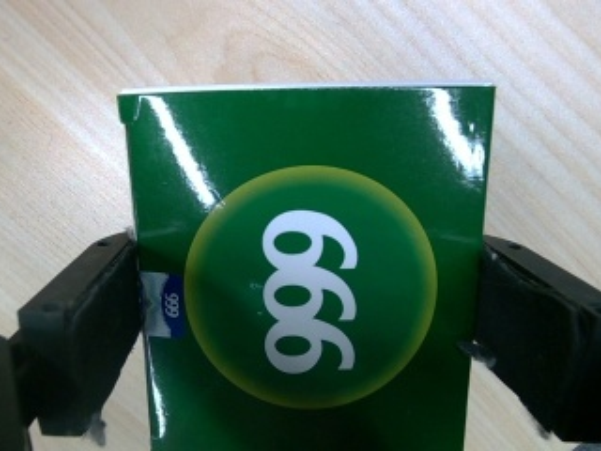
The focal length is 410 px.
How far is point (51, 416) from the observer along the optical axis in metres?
0.065

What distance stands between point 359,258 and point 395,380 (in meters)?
0.029

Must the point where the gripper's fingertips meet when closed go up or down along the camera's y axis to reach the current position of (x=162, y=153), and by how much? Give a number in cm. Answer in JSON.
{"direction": "up", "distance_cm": 2.3}

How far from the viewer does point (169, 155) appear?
0.080m

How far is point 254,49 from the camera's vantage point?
14.8 centimetres

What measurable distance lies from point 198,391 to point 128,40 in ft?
0.412

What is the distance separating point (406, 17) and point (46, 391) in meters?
0.155

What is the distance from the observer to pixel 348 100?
0.257 ft

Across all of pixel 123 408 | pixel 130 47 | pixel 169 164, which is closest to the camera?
pixel 169 164

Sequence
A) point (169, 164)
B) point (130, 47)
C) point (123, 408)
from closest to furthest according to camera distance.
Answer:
point (169, 164) < point (130, 47) < point (123, 408)

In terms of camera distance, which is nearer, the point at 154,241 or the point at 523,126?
the point at 154,241

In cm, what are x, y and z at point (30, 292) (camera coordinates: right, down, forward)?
(-11.4, 2.8, 16.2)

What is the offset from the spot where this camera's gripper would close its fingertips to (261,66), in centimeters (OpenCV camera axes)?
(-1.3, -6.7, 3.7)

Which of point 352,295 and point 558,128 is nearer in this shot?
point 352,295

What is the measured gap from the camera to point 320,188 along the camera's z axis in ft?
0.270

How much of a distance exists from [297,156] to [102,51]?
0.359ft

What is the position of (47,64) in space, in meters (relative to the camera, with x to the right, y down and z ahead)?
(-0.095, -0.060, 0.144)

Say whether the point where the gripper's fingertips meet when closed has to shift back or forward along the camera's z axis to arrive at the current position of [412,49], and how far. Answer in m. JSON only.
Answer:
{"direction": "forward", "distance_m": 0.039}

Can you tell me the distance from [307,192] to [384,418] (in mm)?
53

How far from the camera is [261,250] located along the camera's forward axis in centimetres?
8.4

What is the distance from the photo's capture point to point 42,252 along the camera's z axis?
159 millimetres

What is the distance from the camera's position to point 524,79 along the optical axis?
0.156 meters

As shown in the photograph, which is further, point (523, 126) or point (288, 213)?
point (523, 126)

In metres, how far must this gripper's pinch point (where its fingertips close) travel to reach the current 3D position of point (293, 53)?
0.080

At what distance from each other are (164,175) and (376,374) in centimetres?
6.2

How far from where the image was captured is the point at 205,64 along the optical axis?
14.8cm

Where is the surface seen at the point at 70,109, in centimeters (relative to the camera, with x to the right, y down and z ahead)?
(-8.8, -4.4, 14.8)
